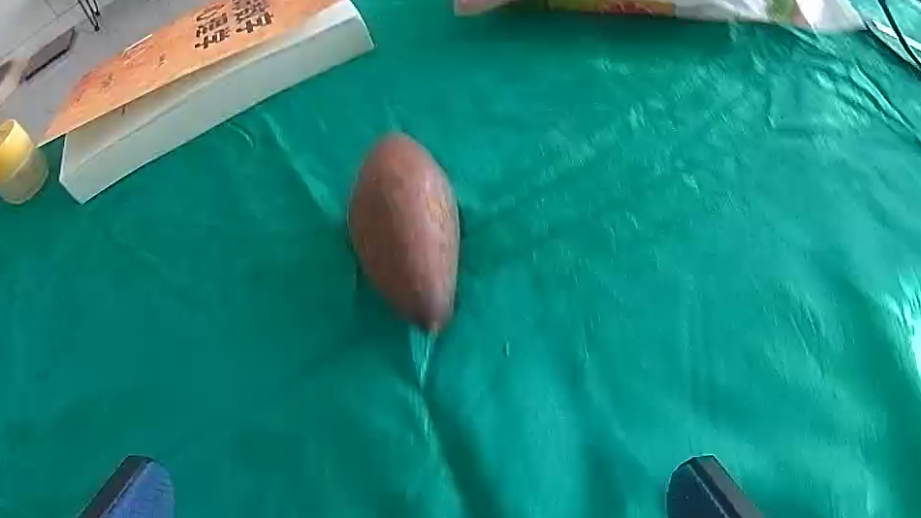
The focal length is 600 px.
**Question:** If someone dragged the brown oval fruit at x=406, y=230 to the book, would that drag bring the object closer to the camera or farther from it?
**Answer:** farther

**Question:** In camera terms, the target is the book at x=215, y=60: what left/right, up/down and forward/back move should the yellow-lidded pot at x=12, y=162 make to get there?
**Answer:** right 165 mm, up 43 mm, back 28 mm

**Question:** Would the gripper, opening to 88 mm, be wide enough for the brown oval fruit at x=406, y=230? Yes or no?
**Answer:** yes

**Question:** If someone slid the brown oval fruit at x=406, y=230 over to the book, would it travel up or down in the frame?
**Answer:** up

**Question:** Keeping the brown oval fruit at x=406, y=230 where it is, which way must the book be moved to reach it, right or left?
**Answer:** right

